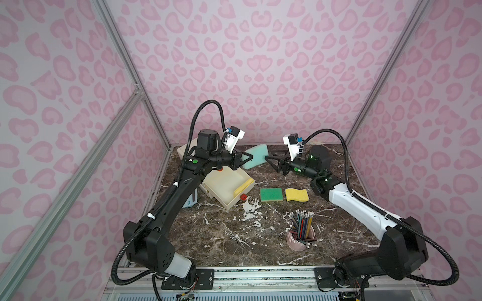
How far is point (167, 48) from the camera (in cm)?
83.8
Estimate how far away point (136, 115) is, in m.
0.952
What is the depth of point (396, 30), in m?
0.782
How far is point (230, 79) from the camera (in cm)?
94.8
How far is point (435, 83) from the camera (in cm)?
69.8
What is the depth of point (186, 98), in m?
1.020
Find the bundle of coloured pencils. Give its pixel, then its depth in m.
(299, 223), 0.777 m
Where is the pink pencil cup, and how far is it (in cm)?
(294, 245), 82.5 cm
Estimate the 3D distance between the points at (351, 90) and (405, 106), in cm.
25.4
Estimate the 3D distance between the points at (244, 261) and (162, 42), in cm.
100.7
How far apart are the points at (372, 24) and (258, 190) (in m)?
0.891
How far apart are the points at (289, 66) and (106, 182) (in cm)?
95.3
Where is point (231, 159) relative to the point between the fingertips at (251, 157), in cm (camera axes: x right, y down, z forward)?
-7.2, 0.8, -7.3
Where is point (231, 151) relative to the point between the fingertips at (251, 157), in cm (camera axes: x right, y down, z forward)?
-7.3, -2.0, -7.7
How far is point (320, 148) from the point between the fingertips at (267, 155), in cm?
20.4
